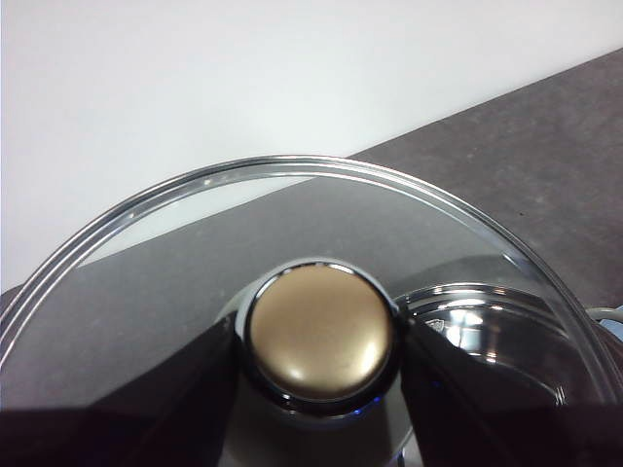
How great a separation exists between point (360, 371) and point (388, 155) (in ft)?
2.484

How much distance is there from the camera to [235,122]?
0.715m

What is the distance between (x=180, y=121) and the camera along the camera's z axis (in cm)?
68.3

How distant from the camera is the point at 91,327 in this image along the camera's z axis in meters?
0.622

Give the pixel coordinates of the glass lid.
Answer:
[292,194]

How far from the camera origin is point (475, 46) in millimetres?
787

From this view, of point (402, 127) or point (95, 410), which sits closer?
point (95, 410)

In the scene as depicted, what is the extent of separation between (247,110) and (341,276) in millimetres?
641

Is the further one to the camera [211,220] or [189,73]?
[211,220]

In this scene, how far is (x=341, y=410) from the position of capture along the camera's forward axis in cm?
10.1

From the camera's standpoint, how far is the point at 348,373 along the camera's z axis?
0.337ft

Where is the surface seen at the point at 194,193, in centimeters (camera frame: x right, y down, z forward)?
(-5.7, -1.9, 20.3)

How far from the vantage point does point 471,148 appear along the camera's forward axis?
78.7cm

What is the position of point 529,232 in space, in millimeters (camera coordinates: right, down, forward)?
(292, -3, 617)

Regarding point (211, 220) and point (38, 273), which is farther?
point (211, 220)

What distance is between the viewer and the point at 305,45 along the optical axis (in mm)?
679

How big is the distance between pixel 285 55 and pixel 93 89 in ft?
0.910

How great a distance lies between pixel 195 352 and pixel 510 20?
871 mm
